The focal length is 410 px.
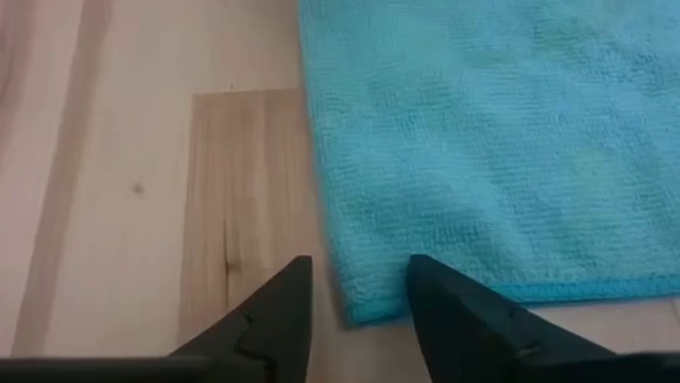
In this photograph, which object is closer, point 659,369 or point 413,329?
point 659,369

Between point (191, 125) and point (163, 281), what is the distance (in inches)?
1.79

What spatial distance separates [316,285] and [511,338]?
5.1 cm

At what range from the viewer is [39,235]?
10.5cm

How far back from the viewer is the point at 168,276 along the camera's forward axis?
0.10m

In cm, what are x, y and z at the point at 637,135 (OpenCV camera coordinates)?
(8.6, -1.6, 12.2)

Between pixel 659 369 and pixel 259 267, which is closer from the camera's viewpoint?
pixel 659 369

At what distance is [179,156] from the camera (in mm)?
115

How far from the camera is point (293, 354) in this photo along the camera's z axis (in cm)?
7.3

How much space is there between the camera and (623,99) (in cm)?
12.6

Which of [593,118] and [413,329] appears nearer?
[413,329]

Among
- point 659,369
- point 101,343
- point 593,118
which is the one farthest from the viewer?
point 593,118

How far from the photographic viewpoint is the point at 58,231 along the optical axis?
0.11 m

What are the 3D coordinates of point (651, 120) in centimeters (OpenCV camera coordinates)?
(9.2, -2.1, 12.4)

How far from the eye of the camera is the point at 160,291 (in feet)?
0.33

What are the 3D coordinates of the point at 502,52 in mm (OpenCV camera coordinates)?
(51, -43, 131)

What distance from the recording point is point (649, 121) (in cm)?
12.4

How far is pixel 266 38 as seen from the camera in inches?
5.16

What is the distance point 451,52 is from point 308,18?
4.7cm

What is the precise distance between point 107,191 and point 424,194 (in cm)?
8.7

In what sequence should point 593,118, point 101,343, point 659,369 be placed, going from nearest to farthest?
1. point 659,369
2. point 101,343
3. point 593,118

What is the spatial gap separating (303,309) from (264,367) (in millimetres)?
28

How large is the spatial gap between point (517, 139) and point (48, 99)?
0.461 feet
